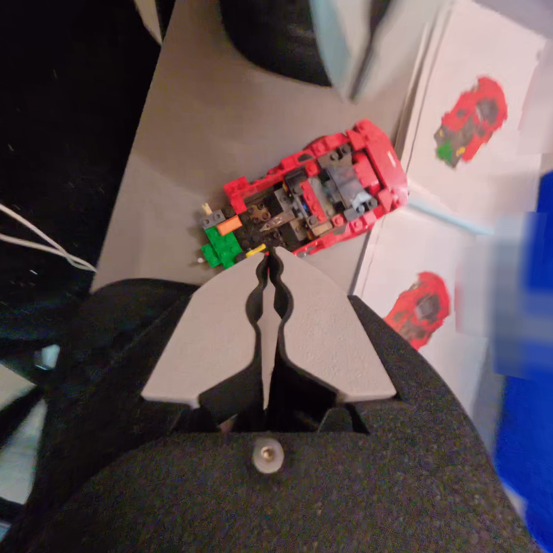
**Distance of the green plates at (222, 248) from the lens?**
7 in.

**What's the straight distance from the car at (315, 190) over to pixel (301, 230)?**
1 in.

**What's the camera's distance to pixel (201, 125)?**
7 in.

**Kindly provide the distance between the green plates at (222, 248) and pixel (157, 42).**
6 in.

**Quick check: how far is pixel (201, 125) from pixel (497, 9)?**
11 in.

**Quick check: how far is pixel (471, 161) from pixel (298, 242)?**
6 in.

